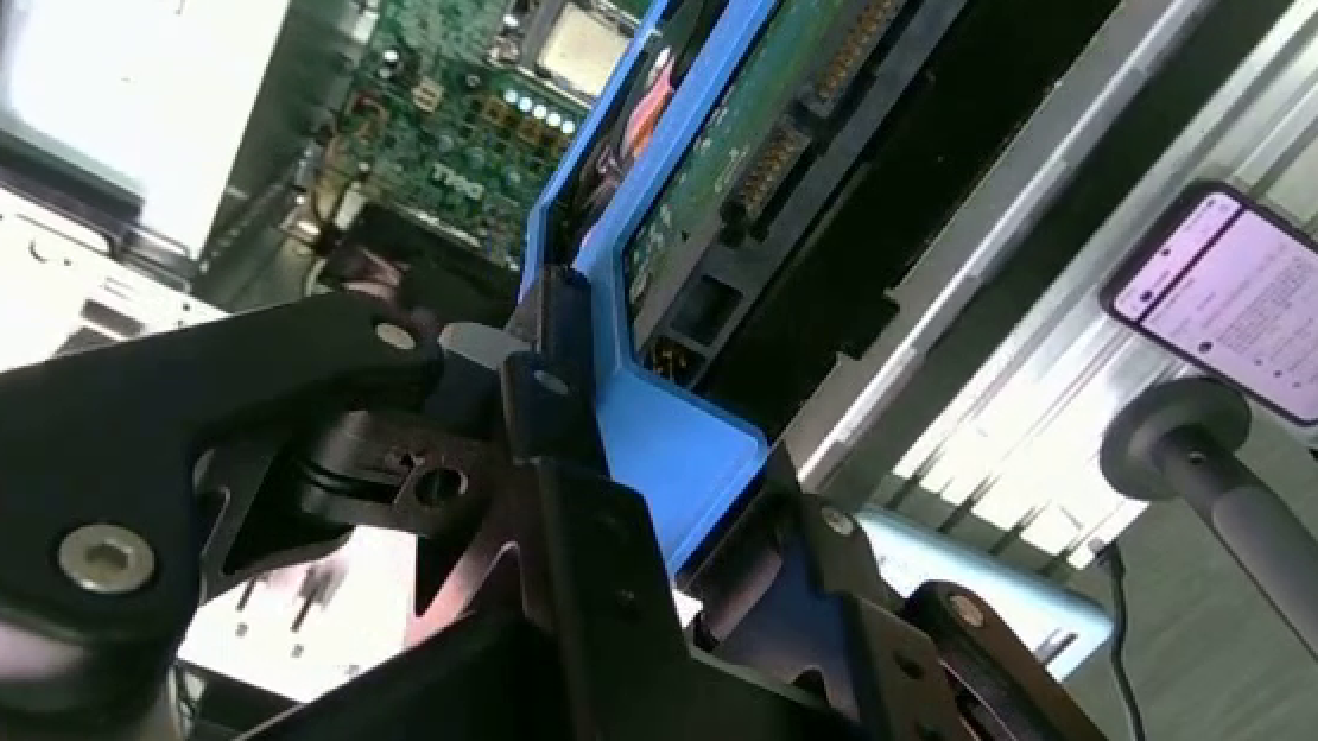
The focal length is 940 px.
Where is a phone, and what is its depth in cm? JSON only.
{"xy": [1224, 283], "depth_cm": 47.9}
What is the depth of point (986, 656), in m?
0.113
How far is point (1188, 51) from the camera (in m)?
0.273
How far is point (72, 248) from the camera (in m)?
0.311
